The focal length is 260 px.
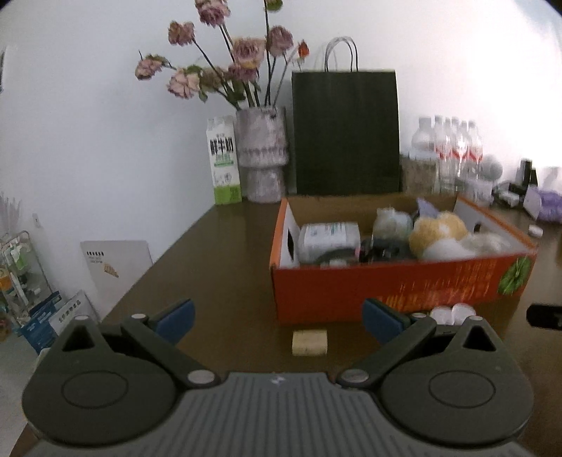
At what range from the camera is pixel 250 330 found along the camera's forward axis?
0.258 metres

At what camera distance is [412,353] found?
7.1 centimetres

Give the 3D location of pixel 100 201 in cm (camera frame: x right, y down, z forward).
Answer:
(-70.8, -13.5, 86.4)

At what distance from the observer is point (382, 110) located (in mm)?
529

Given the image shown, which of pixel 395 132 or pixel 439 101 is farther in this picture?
pixel 439 101

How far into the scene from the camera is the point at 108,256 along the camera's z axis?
3.162ft

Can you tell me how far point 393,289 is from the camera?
0.228 m

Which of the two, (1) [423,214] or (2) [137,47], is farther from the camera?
(2) [137,47]

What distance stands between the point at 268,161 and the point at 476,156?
60.6 cm

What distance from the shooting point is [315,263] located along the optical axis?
13.16 inches

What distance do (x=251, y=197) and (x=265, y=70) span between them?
0.351 meters

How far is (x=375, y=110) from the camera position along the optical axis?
533mm

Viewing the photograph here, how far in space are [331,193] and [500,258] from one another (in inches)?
17.98

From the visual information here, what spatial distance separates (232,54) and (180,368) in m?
0.565

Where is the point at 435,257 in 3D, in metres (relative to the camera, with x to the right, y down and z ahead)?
(0.192, 0.028, 0.278)

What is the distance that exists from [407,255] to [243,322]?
0.217 meters

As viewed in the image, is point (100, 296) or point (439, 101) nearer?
point (439, 101)

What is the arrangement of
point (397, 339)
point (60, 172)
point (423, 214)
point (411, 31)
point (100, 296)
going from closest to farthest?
point (397, 339), point (423, 214), point (411, 31), point (60, 172), point (100, 296)

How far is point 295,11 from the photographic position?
0.535 m

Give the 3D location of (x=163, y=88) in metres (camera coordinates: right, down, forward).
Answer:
(-0.359, -0.458, 0.672)

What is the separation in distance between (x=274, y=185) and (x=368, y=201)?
29.3cm

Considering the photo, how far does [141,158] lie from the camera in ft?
2.543

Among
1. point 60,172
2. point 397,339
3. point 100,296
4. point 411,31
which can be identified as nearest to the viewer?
point 397,339
